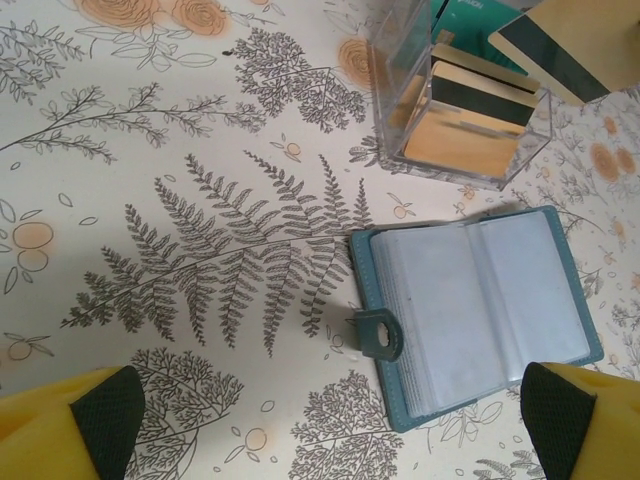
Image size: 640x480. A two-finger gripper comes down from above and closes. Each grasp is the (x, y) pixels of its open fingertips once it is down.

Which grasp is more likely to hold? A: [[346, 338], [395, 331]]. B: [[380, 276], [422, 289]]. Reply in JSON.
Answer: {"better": "A", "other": "misses"}

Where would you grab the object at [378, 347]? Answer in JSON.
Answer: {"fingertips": [[320, 330], [419, 336]]}

